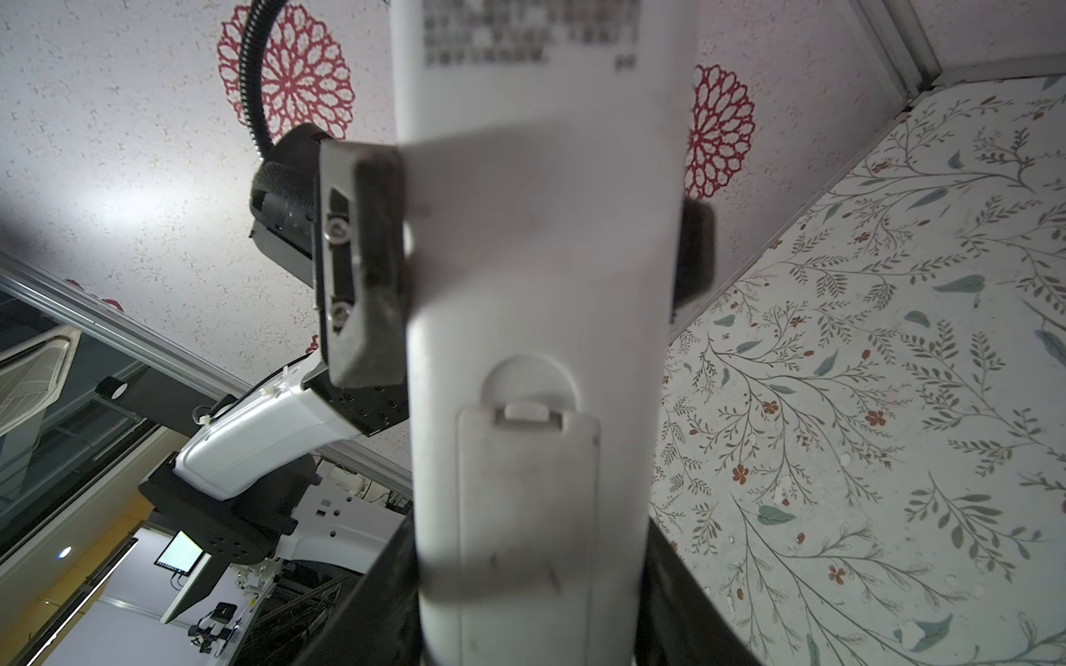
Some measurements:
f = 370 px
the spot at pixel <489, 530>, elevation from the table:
34 cm
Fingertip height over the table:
32 cm
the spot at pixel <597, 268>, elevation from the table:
36 cm
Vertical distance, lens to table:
38 cm
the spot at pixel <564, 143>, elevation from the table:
37 cm
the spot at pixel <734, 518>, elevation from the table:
0 cm
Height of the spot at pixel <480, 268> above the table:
37 cm
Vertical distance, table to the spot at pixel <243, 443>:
41 cm
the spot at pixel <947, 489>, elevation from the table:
0 cm
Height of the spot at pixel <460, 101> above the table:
39 cm
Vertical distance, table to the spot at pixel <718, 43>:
22 cm
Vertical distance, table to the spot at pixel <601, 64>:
37 cm
